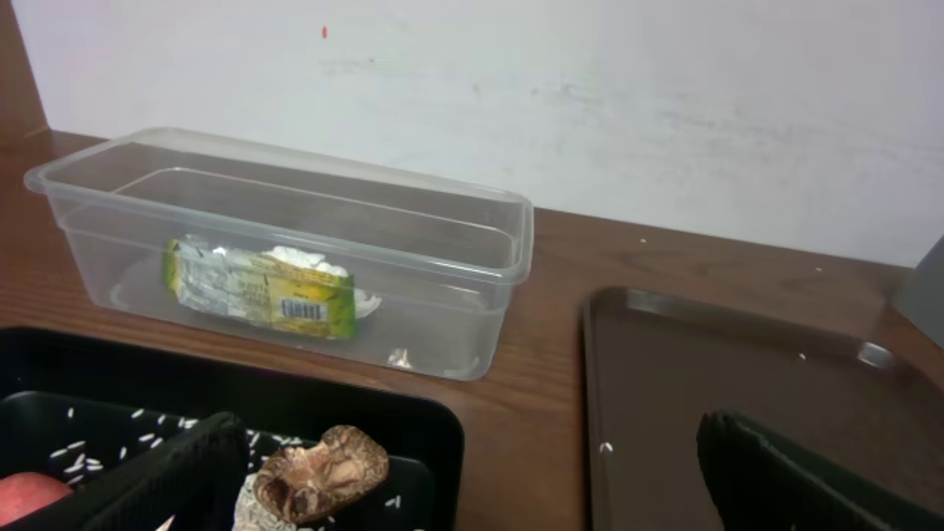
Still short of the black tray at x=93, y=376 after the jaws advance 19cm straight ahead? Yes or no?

No

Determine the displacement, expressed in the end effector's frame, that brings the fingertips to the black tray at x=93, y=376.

Left 21.9cm, then down 10.5cm, then forward 14.5cm

